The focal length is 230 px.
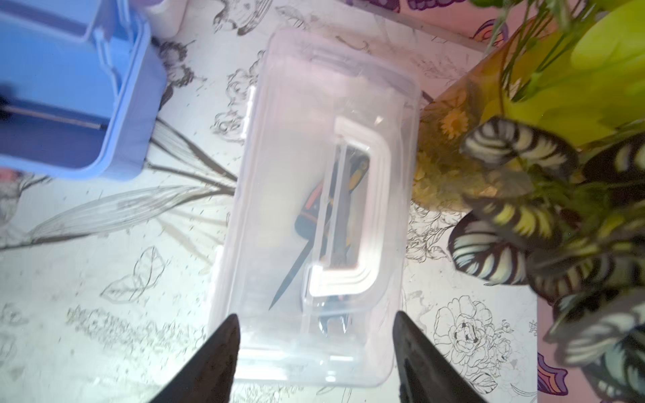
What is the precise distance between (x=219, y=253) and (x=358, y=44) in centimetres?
33.8

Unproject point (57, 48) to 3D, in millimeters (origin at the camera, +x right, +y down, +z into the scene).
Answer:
(-290, -155, 252)

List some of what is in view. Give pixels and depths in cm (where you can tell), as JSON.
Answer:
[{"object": "desk", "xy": [105, 278], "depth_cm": 24.3}, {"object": "white toolbox", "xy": [314, 104]}]

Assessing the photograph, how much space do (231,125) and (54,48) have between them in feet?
0.656

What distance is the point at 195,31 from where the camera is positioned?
28.8cm

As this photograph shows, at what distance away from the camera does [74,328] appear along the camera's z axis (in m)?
0.233

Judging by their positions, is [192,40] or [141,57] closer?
[141,57]

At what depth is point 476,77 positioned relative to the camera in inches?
8.56

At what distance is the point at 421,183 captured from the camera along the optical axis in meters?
0.298

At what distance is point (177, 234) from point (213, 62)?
0.672 feet

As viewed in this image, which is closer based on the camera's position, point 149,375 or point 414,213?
point 149,375

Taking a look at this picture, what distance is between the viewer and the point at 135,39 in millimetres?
214

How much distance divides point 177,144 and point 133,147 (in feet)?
0.145

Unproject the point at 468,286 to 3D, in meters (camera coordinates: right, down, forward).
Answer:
(0.229, 0.125, 0.342)

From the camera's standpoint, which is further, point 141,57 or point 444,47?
point 444,47

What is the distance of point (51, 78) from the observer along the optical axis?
0.815 ft

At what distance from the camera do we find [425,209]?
0.339 m

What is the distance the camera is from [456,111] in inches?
8.99
